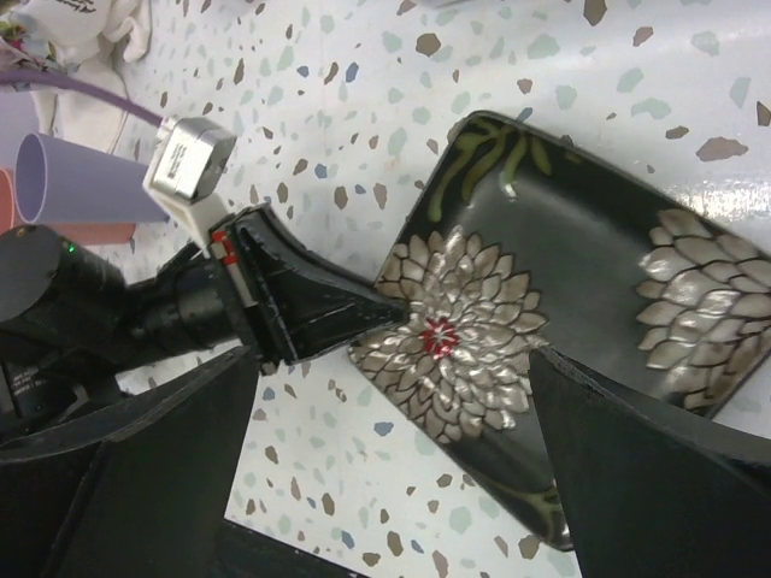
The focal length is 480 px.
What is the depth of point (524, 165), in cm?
27.7
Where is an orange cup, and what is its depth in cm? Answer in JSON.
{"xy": [118, 234], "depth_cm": 57.3}
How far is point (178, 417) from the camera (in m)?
0.096
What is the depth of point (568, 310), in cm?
27.3
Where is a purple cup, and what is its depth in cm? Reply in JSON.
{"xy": [68, 181], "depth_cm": 43.1}
